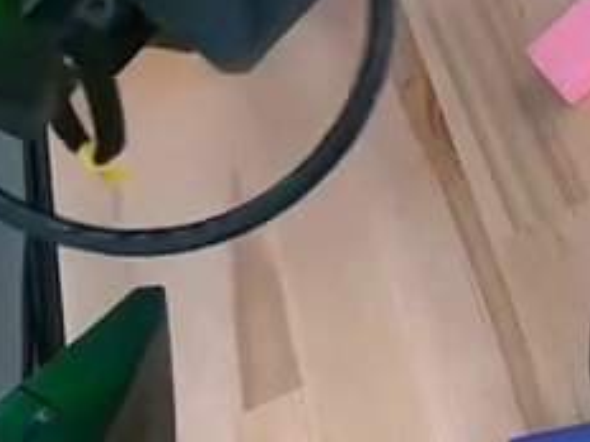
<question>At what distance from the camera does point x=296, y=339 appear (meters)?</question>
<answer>Looking through the camera, point x=296, y=339 is about 0.343 m away.</answer>
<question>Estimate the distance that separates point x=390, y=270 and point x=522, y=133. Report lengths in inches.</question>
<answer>Taking depth into account, point x=390, y=270 and point x=522, y=133 are 2.9 in apart.</answer>
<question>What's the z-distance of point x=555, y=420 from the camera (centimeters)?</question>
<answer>Relative to the camera, point x=555, y=420 sits at a depth of 26.9 cm.</answer>
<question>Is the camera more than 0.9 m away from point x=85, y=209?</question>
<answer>no</answer>
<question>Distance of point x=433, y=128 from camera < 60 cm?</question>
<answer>yes</answer>
